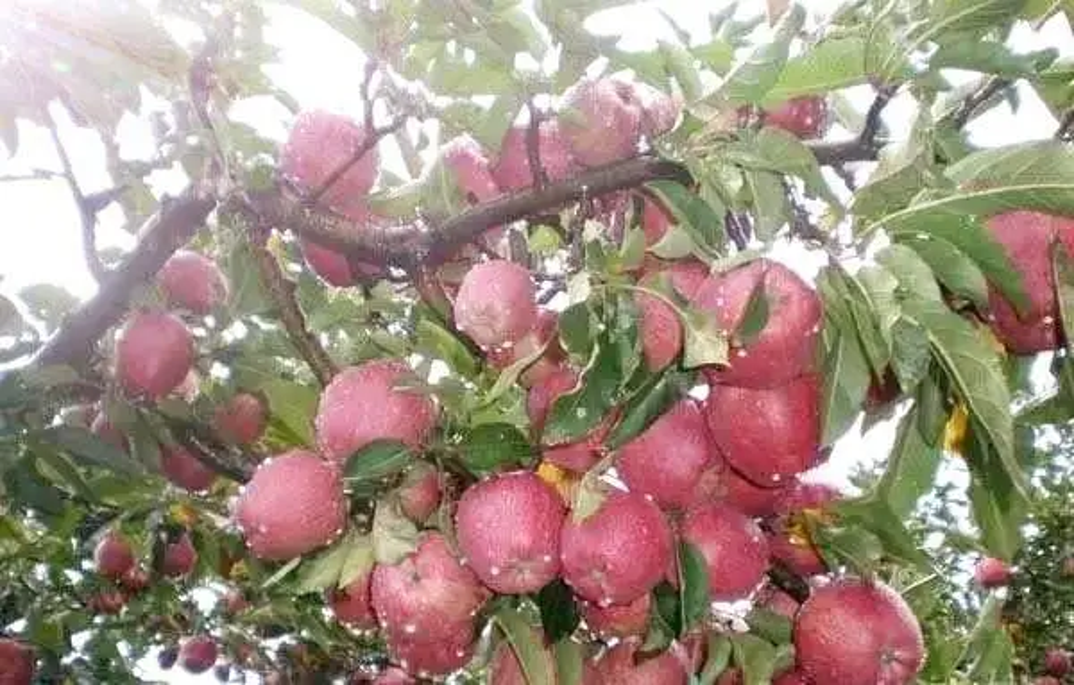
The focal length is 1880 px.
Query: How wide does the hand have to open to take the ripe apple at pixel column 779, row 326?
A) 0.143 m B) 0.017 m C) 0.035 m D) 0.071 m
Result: D
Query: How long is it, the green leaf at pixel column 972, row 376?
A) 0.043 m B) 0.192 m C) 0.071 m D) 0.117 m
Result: D
